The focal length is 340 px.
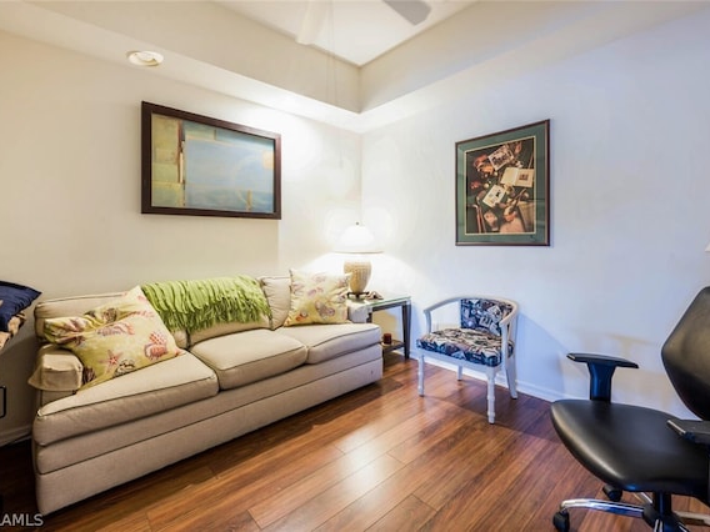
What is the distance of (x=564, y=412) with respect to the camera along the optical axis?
139 centimetres

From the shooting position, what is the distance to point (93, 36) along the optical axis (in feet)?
6.53

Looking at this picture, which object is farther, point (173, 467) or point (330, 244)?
point (330, 244)

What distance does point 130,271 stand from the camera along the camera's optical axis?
2.37 meters

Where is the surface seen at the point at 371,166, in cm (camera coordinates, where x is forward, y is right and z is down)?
(366, 18, -107)

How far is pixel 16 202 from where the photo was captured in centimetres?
198

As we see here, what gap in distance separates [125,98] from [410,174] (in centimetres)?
232

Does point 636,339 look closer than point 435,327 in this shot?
Yes

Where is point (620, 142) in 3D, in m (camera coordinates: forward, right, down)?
(2.12, 1.65, -0.77)

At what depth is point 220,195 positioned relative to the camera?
2.71 m

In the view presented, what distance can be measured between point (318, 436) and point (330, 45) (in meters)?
2.96

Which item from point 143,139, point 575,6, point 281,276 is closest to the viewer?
point 575,6

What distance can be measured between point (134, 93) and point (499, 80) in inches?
104

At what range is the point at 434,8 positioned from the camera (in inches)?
93.9

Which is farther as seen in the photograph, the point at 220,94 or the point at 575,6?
the point at 220,94

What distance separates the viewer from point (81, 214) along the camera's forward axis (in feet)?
7.13

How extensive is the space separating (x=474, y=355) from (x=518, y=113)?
1822mm

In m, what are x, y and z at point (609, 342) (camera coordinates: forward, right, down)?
(2.20, 1.64, 0.49)

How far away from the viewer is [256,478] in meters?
1.68

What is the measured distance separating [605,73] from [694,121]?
0.59 m

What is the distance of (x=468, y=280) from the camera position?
115 inches

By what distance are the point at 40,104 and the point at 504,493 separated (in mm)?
3288

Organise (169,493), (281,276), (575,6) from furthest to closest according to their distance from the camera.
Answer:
1. (281,276)
2. (575,6)
3. (169,493)
